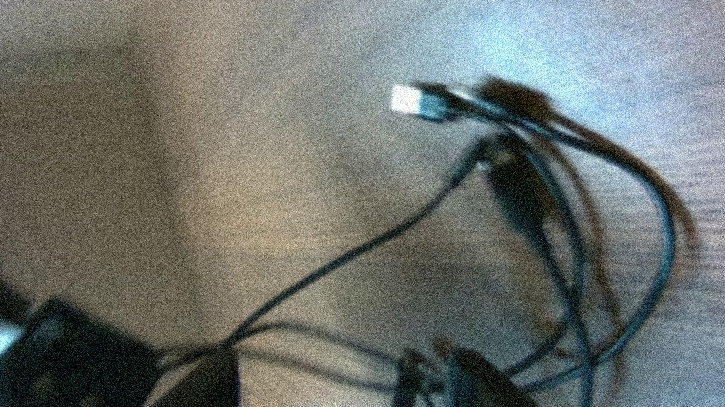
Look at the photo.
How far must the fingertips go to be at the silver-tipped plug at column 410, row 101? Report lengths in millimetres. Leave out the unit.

150

